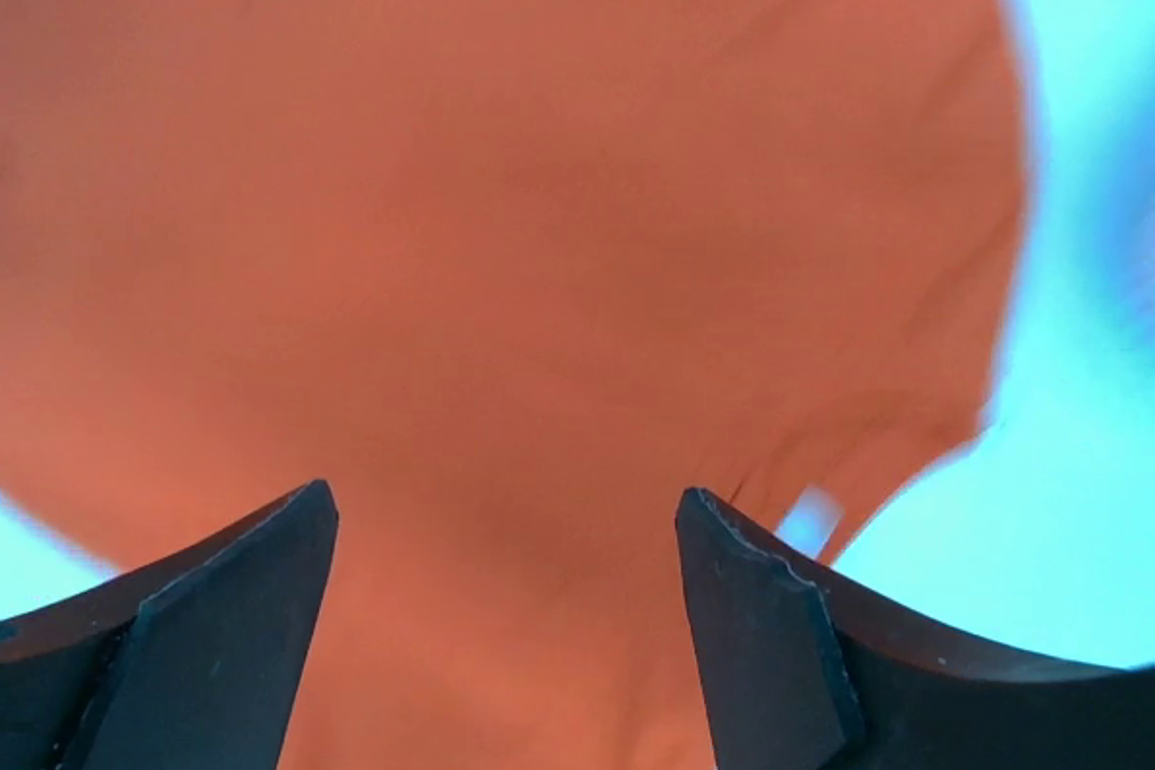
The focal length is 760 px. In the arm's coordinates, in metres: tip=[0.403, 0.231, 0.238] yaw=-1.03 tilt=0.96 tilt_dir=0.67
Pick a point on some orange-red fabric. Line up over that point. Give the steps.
Orange-red fabric: at (511, 240)
Where the gripper would land: (608, 484)
Gap right in the picture: about -0.047 m
Gap up in the picture: about 0.120 m
Picture right, in the arm's axes = (cos(yaw), sin(yaw)) = (cos(-1.03), sin(-1.03)) = (0.515, -0.857)
Picture up, in the arm's axes = (-sin(yaw), cos(yaw)) = (0.857, 0.515)
Move = gap right * picture right + gap up * picture up = -0.047 * (0.515, -0.857) + 0.120 * (0.857, 0.515) = (0.079, 0.102) m
Target = tip + move = (0.403, 0.231) + (0.079, 0.102) = (0.482, 0.333) m
Distance to move = sqrt(0.079^2 + 0.102^2) = 0.129 m
Already lined up (within 0.02 m)? 0.129 >= 0.02, so no
